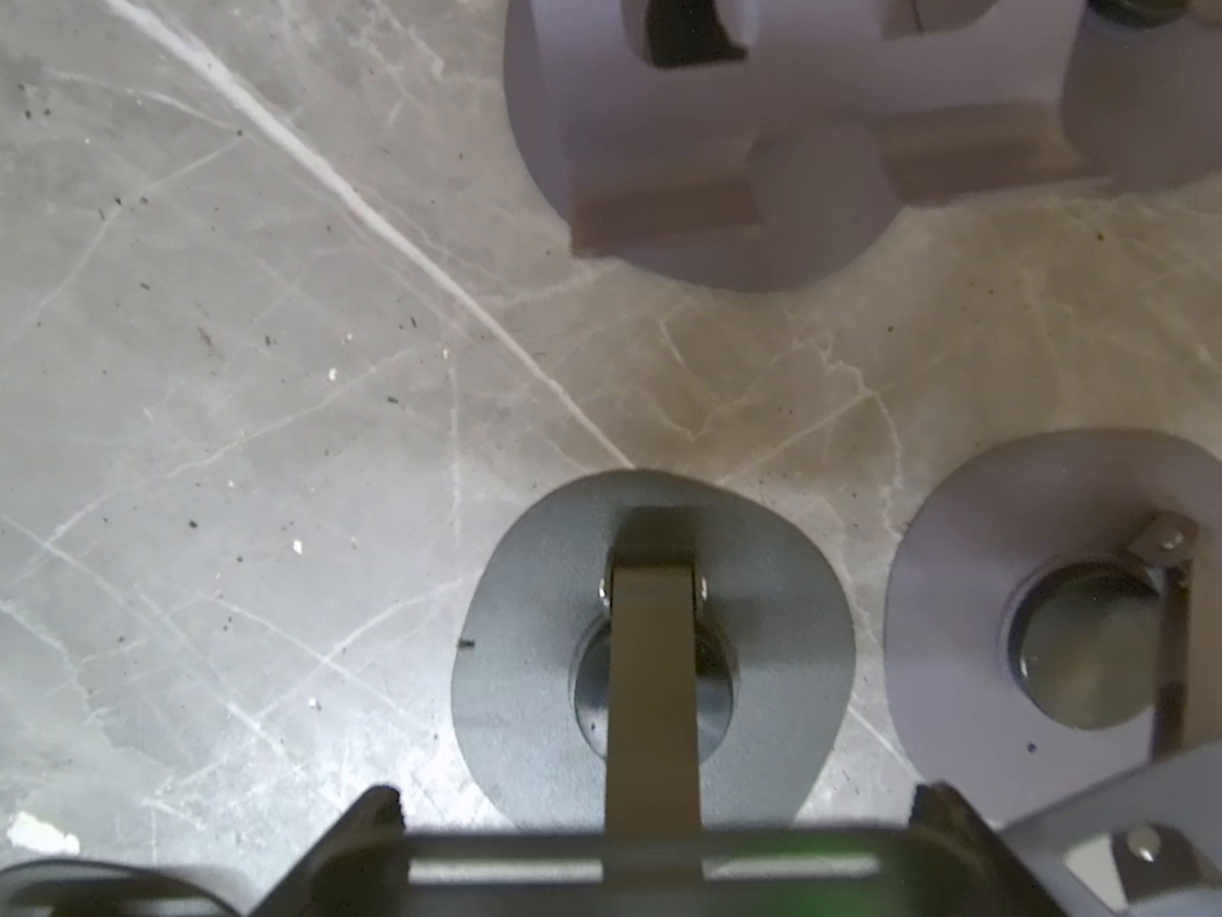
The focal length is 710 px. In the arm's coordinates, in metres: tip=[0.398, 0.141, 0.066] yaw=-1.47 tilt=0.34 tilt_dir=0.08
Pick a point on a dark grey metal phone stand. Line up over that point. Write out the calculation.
Dark grey metal phone stand: at (544, 663)
Spot straight below the gripper: (647, 643)
Gap right in the image ≈ -0.022 m
Gap up in the image ≈ -0.004 m
Image right, in the arm's axes = (cos(yaw), sin(yaw)) = (cos(-1.47), sin(-1.47)) = (0.101, -0.995)
Image up, in the arm's axes = (-sin(yaw), cos(yaw)) = (0.995, 0.101)
Move = gap right * image right + gap up * image up = -0.022 * (0.101, -0.995) + (-0.004) * (0.995, 0.101) = (-0.006, 0.021) m
New position = tip + move = (0.398, 0.141) + (-0.006, 0.021) = (0.392, 0.162) m
Length of the move = sqrt((-0.006)^2 + 0.021^2) = 0.022 m
Lined up already (within 0.02 m)? 0.022 >= 0.02, so no
